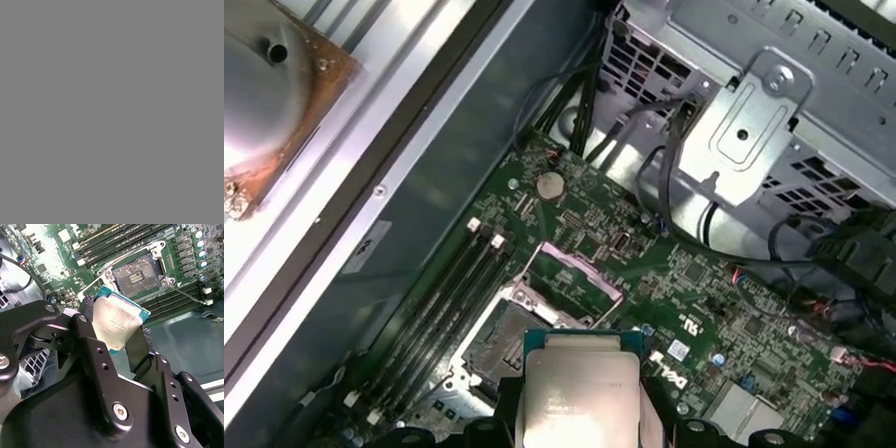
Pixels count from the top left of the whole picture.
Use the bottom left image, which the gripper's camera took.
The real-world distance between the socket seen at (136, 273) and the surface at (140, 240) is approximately 4cm.
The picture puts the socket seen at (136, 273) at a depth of 27cm.
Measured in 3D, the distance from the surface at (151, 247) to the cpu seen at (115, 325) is 16cm.
